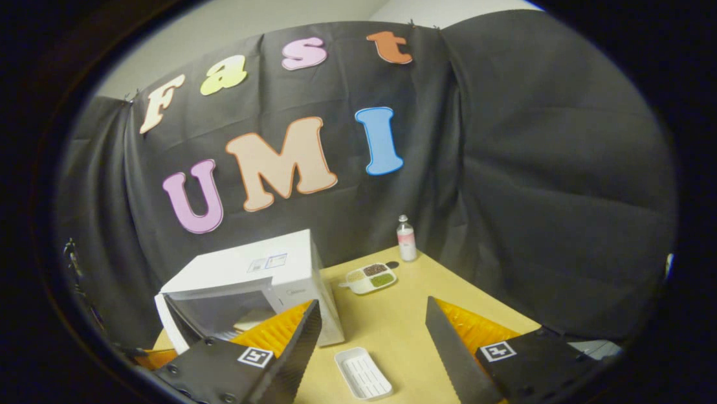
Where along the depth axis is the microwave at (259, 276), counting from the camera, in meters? 0.350
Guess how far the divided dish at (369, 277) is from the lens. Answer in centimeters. 65.1
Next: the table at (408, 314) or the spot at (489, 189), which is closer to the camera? table at (408, 314)
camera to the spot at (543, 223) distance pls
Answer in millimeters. 487
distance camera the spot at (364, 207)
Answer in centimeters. 80.4
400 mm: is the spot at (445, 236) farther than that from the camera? Yes.
